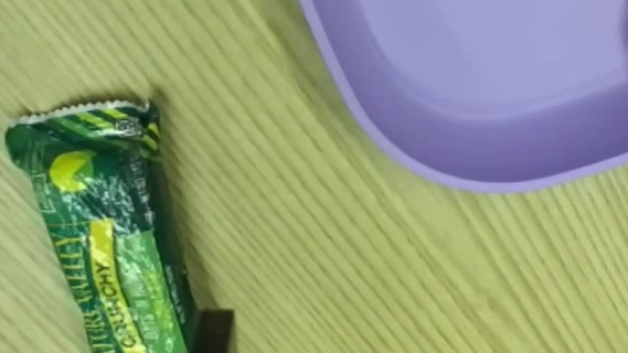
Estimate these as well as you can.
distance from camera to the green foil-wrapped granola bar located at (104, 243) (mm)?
273 mm.
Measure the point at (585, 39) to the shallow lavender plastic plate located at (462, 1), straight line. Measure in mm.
46 mm.
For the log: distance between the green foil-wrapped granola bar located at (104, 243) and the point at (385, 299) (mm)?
112 mm.
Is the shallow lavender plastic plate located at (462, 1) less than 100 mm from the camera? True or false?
False.
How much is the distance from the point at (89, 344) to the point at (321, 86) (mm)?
126 mm.
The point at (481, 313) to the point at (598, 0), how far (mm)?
126 mm.
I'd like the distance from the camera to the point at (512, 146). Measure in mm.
282 mm.
